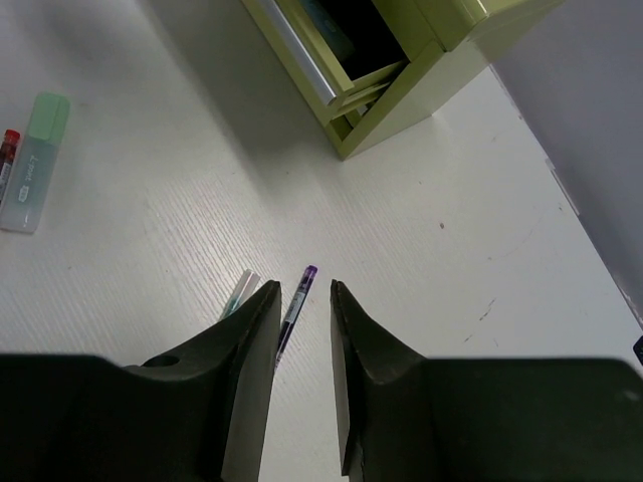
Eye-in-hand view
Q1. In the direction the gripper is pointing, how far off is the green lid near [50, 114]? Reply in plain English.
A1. Roughly 20 cm.

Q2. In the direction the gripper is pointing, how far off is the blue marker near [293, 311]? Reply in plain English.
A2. Roughly 10 cm.

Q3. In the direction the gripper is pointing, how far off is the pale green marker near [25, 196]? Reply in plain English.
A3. Roughly 13 cm.

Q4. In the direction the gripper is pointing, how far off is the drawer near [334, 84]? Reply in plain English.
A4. Roughly 18 cm.

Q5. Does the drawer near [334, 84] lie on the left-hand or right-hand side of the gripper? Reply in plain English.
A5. Right, as far as I can tell.

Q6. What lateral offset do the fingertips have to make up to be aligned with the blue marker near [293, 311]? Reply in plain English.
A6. Close to 2 cm to the left.

